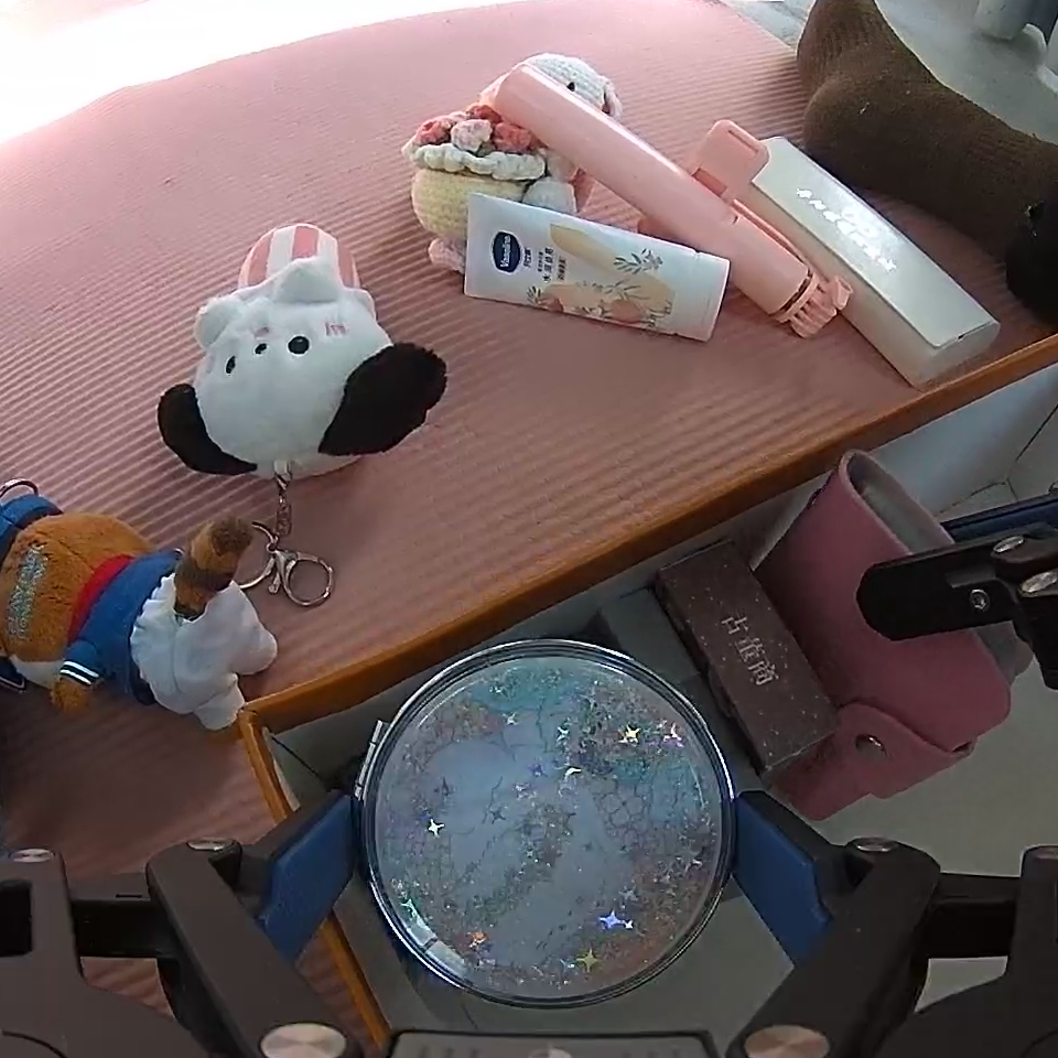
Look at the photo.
Is the glitter disc thinner than 9 cm across? Reply YES or NO.
YES.

Across the image, toward the white tube, which way does the panda plush need to go? Left or right?
Right.

Answer up or down. In the frame, which way is the panda plush from the glitter disc?
Up.

Given the glitter disc, is the panda plush left or right of it in the image?
Left.

Which direction on screen, down or up, brings the white tube to the glitter disc?
Down.

